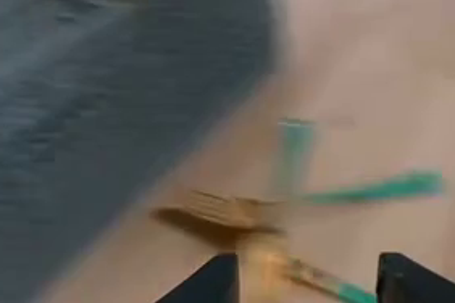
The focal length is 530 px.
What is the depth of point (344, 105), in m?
0.405
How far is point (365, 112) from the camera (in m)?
0.397
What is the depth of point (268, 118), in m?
0.406
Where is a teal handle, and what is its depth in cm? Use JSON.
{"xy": [420, 182], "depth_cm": 33.9}
